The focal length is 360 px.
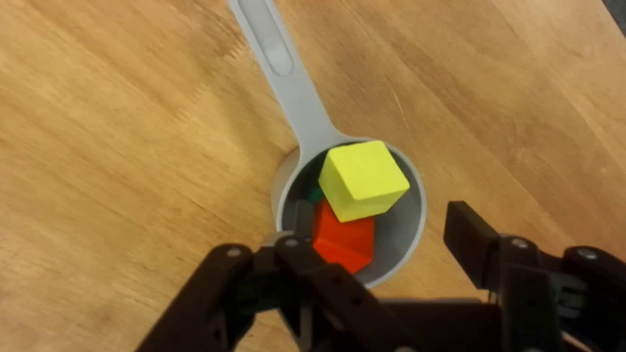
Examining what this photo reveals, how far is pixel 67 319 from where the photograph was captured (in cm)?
21.7

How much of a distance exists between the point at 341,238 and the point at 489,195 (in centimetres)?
16.2

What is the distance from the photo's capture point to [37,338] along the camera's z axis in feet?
0.703

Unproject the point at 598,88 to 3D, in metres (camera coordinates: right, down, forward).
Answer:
(0.234, -0.074, 0.296)

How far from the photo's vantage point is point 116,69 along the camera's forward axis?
0.649 feet

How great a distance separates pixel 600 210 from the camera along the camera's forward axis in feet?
1.071

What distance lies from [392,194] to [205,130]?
11.9 centimetres

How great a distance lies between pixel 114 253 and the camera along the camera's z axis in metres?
0.217

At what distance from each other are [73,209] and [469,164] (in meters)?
0.269

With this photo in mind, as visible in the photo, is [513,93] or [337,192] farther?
[513,93]

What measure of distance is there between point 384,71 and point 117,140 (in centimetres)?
17.1

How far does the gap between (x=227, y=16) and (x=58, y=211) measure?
0.147 meters

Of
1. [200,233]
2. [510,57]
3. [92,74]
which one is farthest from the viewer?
[510,57]

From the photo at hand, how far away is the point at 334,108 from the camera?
23.7 cm

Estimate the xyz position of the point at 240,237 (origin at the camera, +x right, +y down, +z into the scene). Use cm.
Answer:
(-4.9, 4.0, 23.7)

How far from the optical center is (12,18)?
181 mm

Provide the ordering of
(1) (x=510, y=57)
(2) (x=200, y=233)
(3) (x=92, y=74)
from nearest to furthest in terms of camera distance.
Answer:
(3) (x=92, y=74), (2) (x=200, y=233), (1) (x=510, y=57)

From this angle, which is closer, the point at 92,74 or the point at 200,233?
the point at 92,74

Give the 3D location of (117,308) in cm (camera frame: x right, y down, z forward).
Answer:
(-12.3, 8.1, 22.4)

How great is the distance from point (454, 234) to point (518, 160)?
0.174 m

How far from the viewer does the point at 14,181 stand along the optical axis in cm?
19.5

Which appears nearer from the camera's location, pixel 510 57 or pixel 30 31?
pixel 30 31

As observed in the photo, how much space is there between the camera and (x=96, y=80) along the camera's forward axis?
19.6 cm
